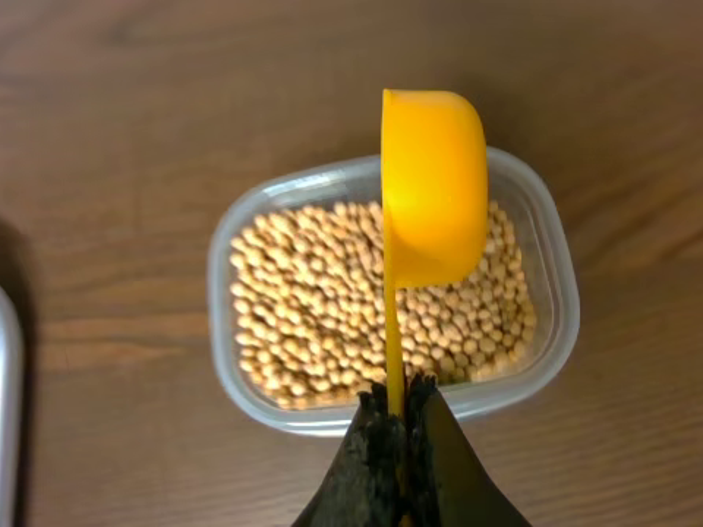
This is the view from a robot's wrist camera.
the spot at x=372, y=366-the spot at x=192, y=325 closer to camera: spot at x=372, y=366
spatial distance the spot at x=372, y=366 to the spot at x=248, y=78 (cm): 23.0
estimated depth of the spot at x=223, y=499 (cm): 26.8
Euclidean the spot at x=110, y=132–the spot at x=122, y=223 (cm): 7.2
lens-to-spot at x=248, y=78 distance (cm): 33.9
